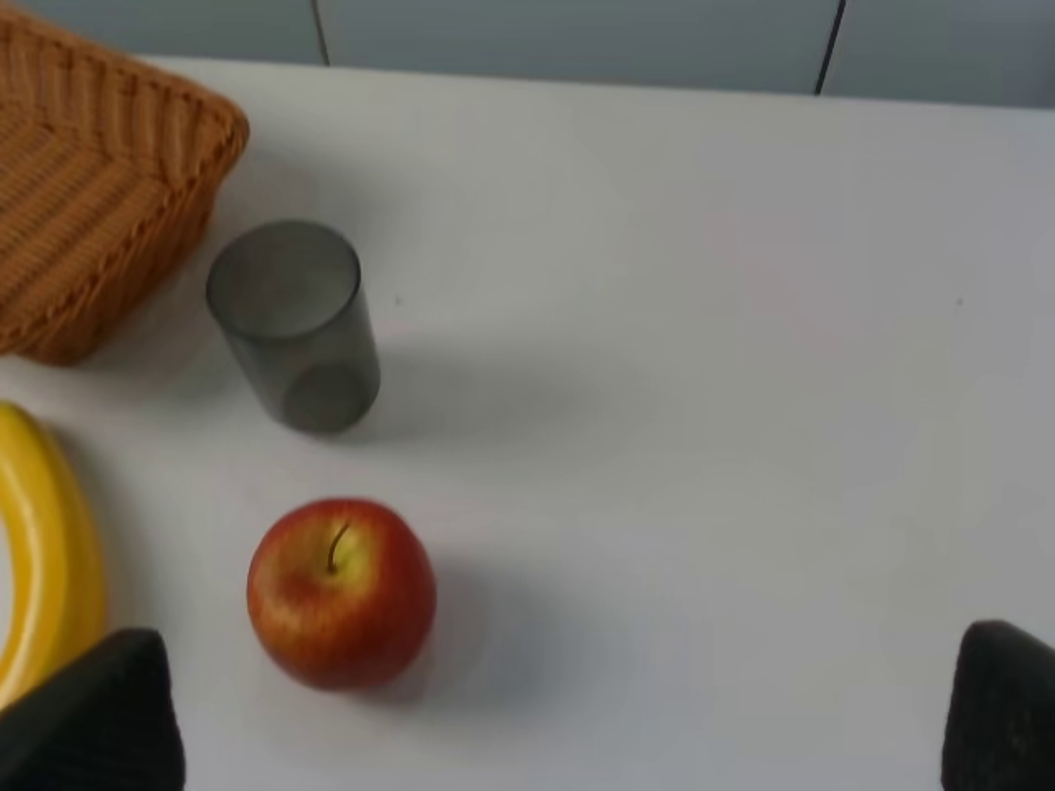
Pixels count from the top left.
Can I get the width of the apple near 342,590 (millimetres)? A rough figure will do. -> 78 millimetres or so.
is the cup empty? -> Yes, it looks empty.
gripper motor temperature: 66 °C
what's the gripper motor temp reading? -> 66 °C
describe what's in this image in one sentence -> A red apple, a grey translucent cup, part of a brown woven basket and a curved yellow object sit on a white table, with dark gripper fingers at the bottom corners.
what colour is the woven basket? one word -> Brown
